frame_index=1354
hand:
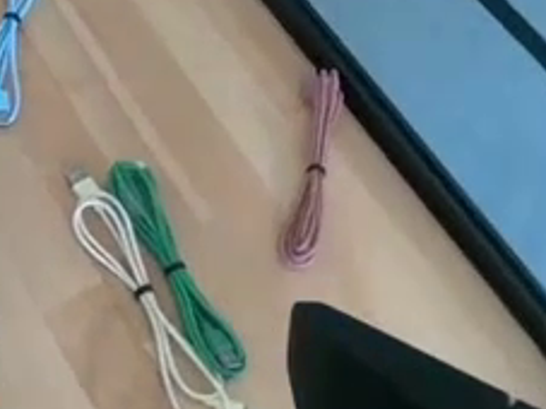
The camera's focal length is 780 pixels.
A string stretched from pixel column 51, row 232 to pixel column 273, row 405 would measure 7 inches.
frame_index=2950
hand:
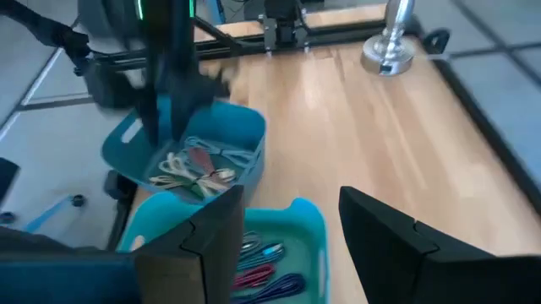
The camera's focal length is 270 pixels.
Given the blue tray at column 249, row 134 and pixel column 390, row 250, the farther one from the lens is the blue tray at column 249, row 134.
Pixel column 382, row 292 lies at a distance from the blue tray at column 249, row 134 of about 20 inches.
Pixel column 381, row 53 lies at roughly 27 inches from the camera.
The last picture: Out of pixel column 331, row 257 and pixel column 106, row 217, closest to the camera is pixel column 331, row 257.
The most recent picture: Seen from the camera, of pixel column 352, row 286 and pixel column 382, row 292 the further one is pixel column 352, row 286.
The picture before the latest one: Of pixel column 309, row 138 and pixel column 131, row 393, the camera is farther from pixel column 309, row 138.
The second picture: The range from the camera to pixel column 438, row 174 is 20 inches.
